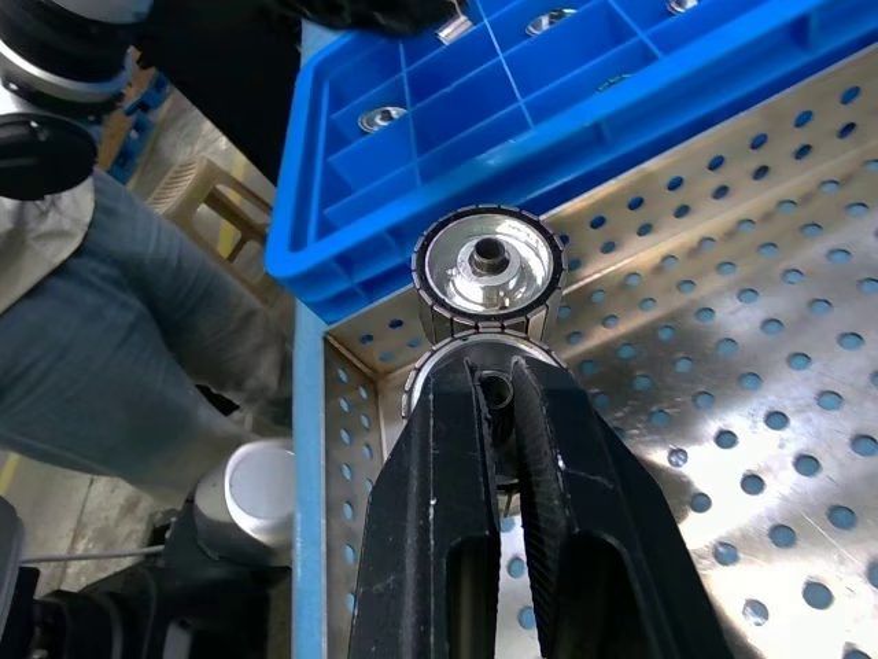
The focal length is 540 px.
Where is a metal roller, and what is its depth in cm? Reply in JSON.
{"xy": [489, 267], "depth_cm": 11.5}
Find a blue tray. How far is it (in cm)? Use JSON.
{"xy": [516, 120], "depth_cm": 24.8}
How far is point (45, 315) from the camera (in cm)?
53.5
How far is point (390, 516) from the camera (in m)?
0.064
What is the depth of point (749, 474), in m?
0.153
